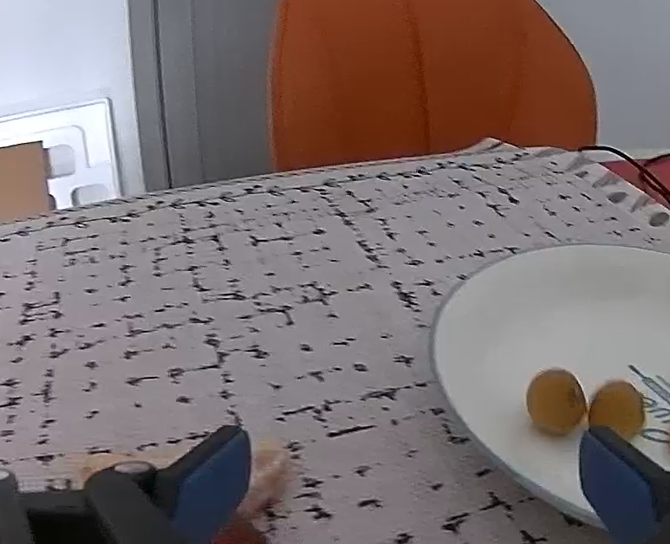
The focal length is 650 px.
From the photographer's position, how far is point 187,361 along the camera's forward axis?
1.016 feet

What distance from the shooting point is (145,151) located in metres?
1.647

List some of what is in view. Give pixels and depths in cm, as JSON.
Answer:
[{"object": "orange chair", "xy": [426, 69], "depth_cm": 81.7}, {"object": "white plate", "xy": [512, 312], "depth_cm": 30.8}]

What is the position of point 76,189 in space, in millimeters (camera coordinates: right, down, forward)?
(-691, -218, 1610)

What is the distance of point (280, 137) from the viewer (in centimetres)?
68.2

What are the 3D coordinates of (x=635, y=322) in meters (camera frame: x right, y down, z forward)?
(0.159, 0.027, 0.316)

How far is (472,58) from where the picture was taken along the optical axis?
0.824 m

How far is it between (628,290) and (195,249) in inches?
10.48

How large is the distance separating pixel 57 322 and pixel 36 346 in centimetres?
2.2

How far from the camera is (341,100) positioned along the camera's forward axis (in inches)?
28.76

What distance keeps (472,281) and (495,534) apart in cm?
12.7

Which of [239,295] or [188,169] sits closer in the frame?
[239,295]

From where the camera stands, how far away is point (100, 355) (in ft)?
1.031

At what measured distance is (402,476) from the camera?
250mm

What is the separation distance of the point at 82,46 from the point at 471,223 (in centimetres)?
138.9

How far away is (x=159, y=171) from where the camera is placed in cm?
168.9

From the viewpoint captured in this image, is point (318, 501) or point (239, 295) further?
point (239, 295)

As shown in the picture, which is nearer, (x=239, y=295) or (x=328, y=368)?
(x=328, y=368)
